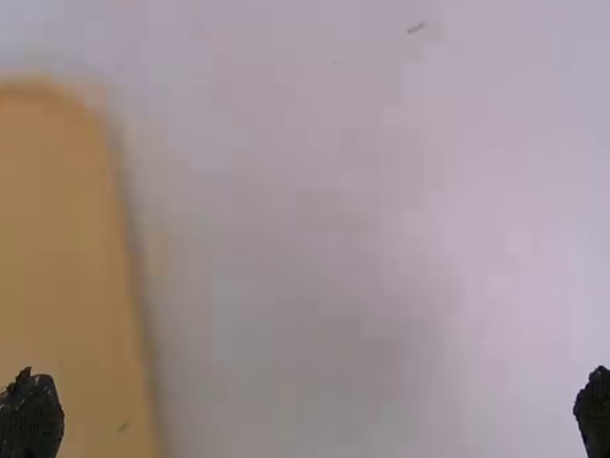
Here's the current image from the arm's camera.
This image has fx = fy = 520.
What distance separates the tray near (39, 293) from the camera (cm)? Leave out the unit. 18.9
What distance separates the point at (417, 224) from the camera (cm)? Leave out the unit. 18.5
What distance separates the point at (204, 244) from the camera (cm)? Leave out the unit. 18.9
What distance separates the point at (392, 445) from the camera (cm)? Leave out the unit. 18.3
What distance separates the point at (589, 440) from the camera (cm)? Leave out the unit. 9.3
